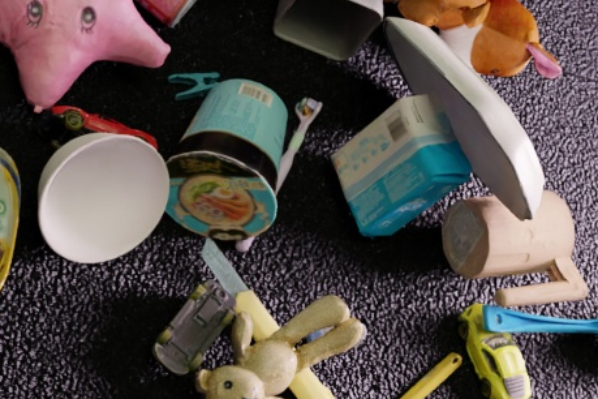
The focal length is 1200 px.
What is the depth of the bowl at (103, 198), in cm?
101.2
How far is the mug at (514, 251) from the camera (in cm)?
117.8
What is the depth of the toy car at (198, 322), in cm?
101.9
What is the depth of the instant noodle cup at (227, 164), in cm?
108.2
